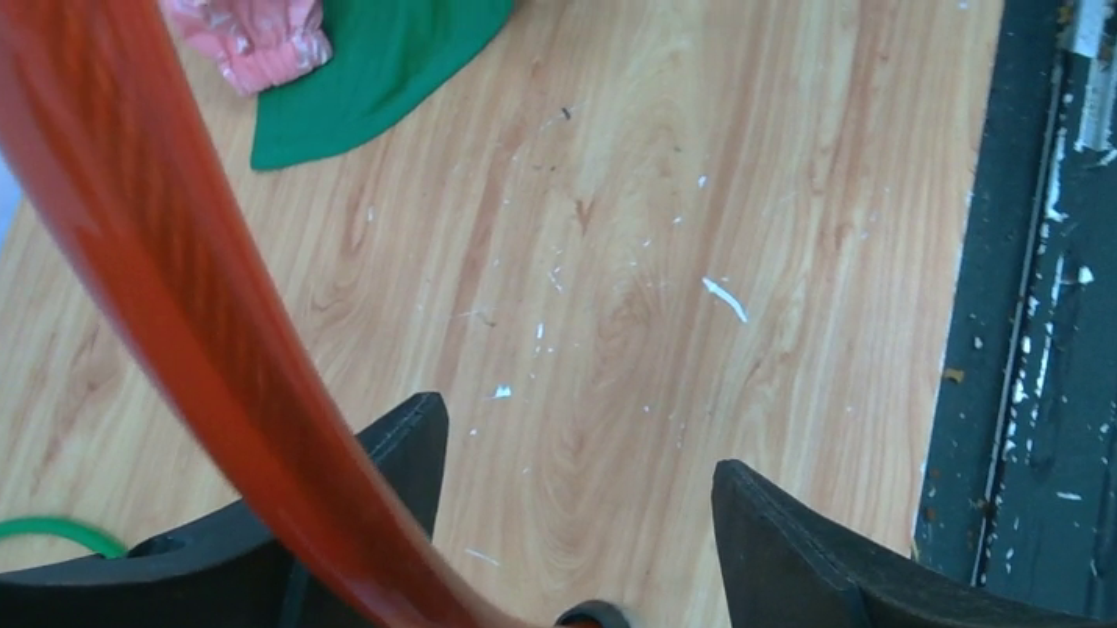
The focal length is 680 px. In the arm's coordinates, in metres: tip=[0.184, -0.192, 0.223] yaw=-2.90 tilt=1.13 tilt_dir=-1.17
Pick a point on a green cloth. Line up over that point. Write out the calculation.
Green cloth: pixel (402, 39)
Spot straight below the gripper: (569, 465)
Error right in the image ≈ -0.185 m
Error up in the image ≈ 0.305 m
Image right, in the arm's axes = (cos(yaw), sin(yaw)) = (cos(-2.90), sin(-2.90)) = (-0.971, -0.239)
Image up, in the arm's axes = (-sin(yaw), cos(yaw)) = (0.239, -0.971)
Move = error right × image right + error up × image up = -0.185 × (-0.971, -0.239) + 0.305 × (0.239, -0.971) = (0.253, -0.252) m
Target = tip + move = (0.184, -0.192) + (0.253, -0.252) = (0.437, -0.444) m
Length of the move = √(0.253² + (-0.252)²) = 0.357 m
Lined up before moving (within 0.02 m)? 0.357 ≥ 0.02, so no
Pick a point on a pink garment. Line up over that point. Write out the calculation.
Pink garment: pixel (260, 35)
Spot straight below the gripper: (569, 465)
Error right in the image ≈ -0.281 m
Error up in the image ≈ 0.314 m
Image right, in the arm's axes = (cos(yaw), sin(yaw)) = (cos(-2.90), sin(-2.90)) = (-0.971, -0.239)
Image up, in the arm's axes = (-sin(yaw), cos(yaw)) = (0.239, -0.971)
Move = error right × image right + error up × image up = -0.281 × (-0.971, -0.239) + 0.314 × (0.239, -0.971) = (0.348, -0.238) m
Target = tip + move = (0.184, -0.192) + (0.348, -0.238) = (0.532, -0.430) m
Length of the move = √(0.348² + (-0.238)²) = 0.422 m
Lined up before moving (within 0.02 m)? 0.422 ≥ 0.02, so no
